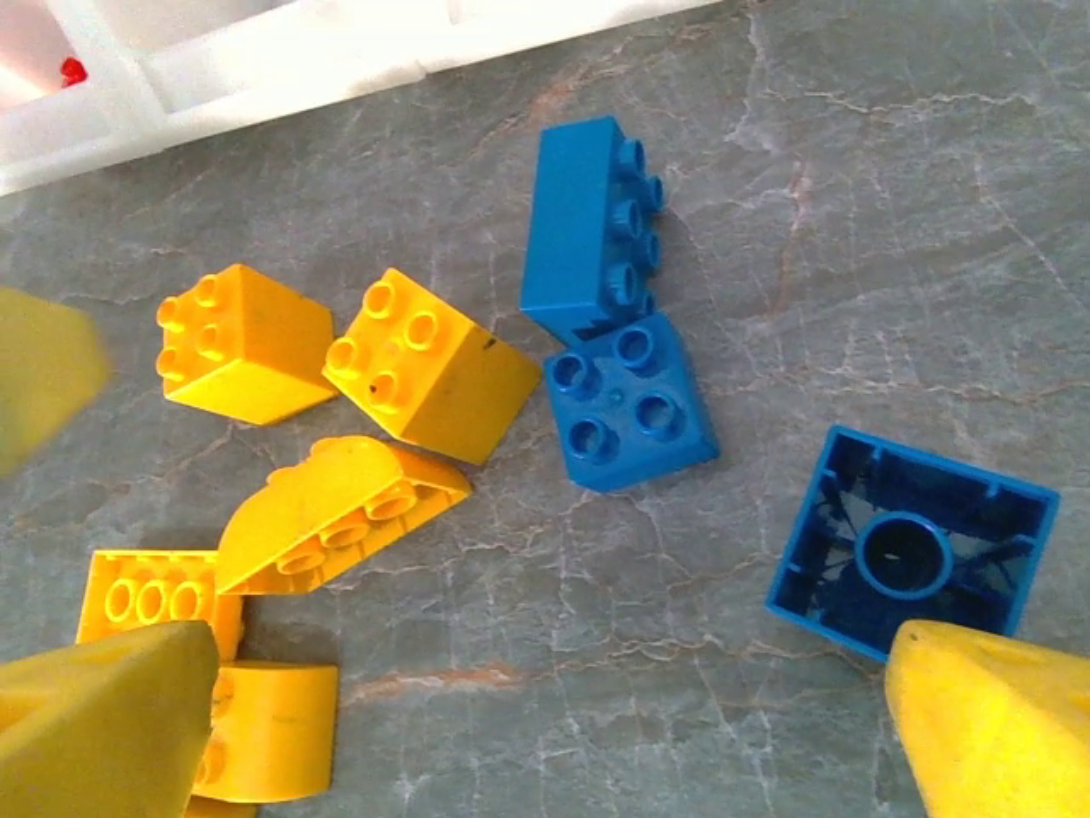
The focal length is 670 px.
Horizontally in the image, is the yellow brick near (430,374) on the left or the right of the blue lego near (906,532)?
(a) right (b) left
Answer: (b)
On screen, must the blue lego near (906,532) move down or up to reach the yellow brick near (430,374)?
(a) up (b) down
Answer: (a)
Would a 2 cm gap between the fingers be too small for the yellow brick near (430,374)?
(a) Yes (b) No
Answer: (a)
